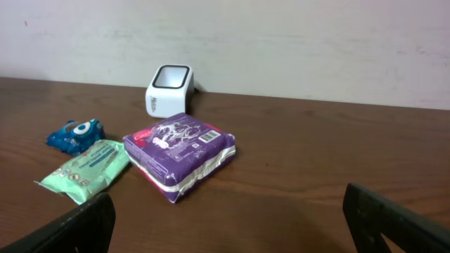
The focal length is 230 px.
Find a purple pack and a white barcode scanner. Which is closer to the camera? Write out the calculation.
Purple pack: at (180, 150), depth ≈ 30.8 cm
White barcode scanner: at (169, 92), depth ≈ 46.9 cm
Compare the depths: 30.8 < 46.9
Answer: purple pack
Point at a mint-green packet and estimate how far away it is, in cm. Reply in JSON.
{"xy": [86, 174], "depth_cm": 30.8}
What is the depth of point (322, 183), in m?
0.336
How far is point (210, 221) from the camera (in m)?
0.281
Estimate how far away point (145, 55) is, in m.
0.603
